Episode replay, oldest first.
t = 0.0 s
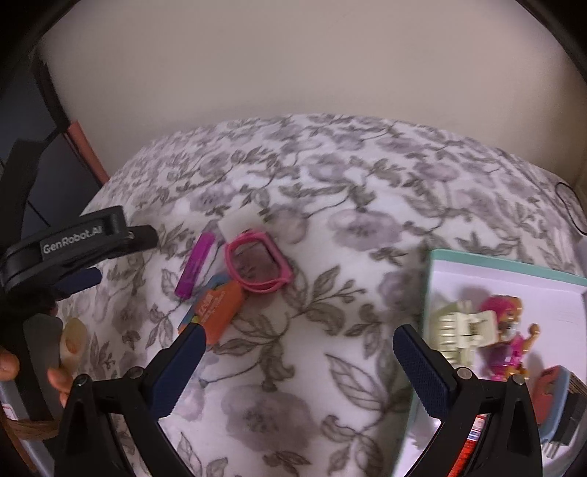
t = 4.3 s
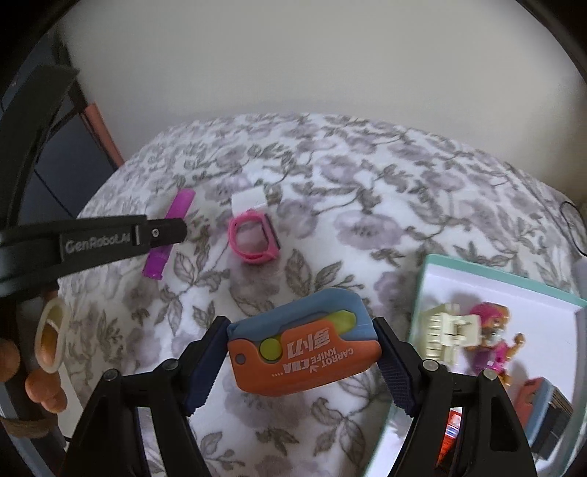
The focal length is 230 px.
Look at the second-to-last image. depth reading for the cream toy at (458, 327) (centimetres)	10.7
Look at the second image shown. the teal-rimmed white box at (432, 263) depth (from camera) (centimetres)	17.8
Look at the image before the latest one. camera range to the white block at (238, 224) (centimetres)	22.0
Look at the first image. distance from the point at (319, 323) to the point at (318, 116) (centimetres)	40.3
